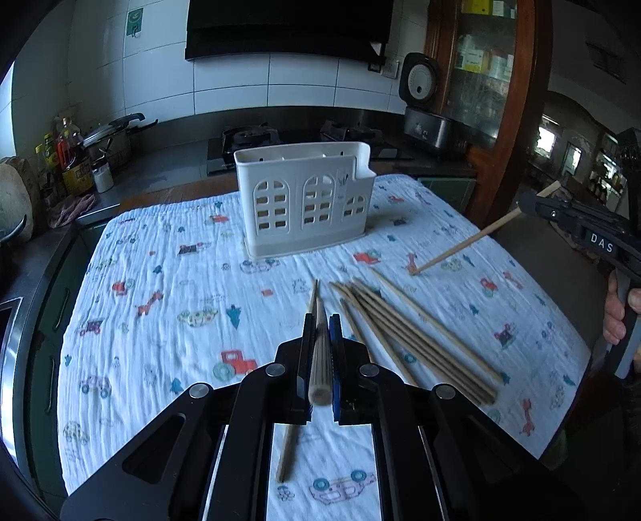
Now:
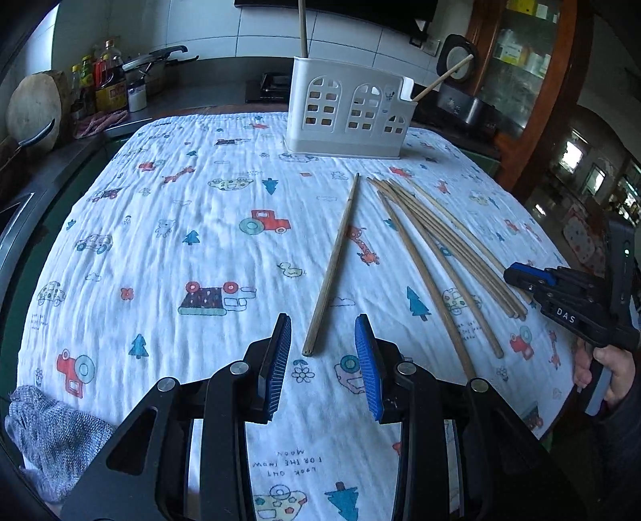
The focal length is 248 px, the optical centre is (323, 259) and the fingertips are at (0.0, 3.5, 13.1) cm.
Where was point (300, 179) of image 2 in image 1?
[262, 301]
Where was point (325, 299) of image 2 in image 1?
[294, 438]
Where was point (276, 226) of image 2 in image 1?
[245, 369]
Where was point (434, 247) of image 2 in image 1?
[397, 359]
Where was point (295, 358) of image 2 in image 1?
[278, 486]
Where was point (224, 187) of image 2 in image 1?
[192, 323]
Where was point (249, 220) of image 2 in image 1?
[220, 364]
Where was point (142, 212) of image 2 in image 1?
[127, 355]
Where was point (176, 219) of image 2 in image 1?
[159, 364]
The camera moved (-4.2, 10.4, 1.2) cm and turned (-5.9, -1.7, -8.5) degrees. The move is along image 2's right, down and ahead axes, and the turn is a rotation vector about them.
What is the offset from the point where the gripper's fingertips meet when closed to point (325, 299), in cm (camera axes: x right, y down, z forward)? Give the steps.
Match in image 1: (294, 438)
Lens distortion: too large to triangulate
Depth by eye ≈ 17.7 cm
Right of the camera = (x - centre x) × depth / focal length = (325 - 323) × 17.7 / 248 = 0.1 cm
Down from the camera = (y - centre y) × depth / focal length = (299 - 259) × 17.7 / 248 = 2.9 cm
From the fingertips = (right, down, depth) - fingertips = (0.1, 2.9, 17.7) - (0.0, 3.5, 13.1) = (0.1, -0.6, 4.6) cm
Would closing now pinch that exact spot? no
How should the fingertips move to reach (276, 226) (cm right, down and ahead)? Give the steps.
Match in image 1: (245, 369)
Lens distortion: too large to triangulate
Depth by eye ≈ 22.2 cm
Right of the camera = (x - centre x) × depth / focal length = (276 - 323) × 22.2 / 248 = -4.2 cm
Down from the camera = (y - centre y) × depth / focal length = (226 - 259) × 22.2 / 248 = -3.0 cm
From the fingertips = (right, down, depth) - fingertips = (-4.2, -3.0, 22.2) - (0.0, 3.5, 13.1) = (-4.2, -6.5, 9.1) cm
Would closing now pinch that exact spot? no
